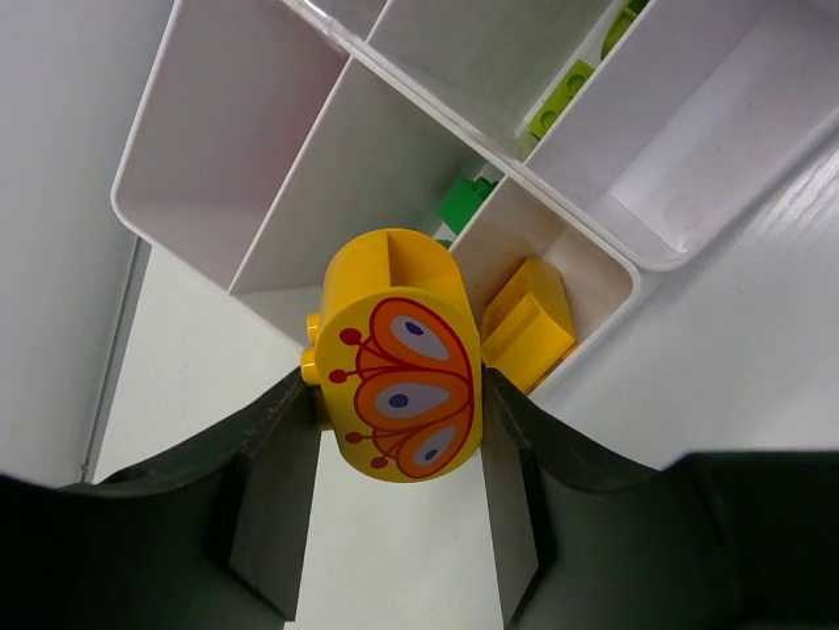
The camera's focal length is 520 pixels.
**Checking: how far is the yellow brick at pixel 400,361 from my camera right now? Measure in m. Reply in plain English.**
The distance between the lens and the yellow brick at pixel 400,361 is 0.121 m.

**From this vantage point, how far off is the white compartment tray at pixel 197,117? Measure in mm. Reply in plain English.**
From the viewpoint of this photo, the white compartment tray at pixel 197,117 is 177 mm away.

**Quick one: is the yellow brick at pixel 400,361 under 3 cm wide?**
no

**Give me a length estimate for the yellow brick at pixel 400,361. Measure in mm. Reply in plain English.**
The true length of the yellow brick at pixel 400,361, not its pixel size, is 68 mm.

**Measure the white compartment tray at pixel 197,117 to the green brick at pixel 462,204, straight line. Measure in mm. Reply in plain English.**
The direct distance between the white compartment tray at pixel 197,117 and the green brick at pixel 462,204 works out to 105 mm.

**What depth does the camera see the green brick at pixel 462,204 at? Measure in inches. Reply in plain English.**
The green brick at pixel 462,204 has a depth from the camera of 8.6 in.

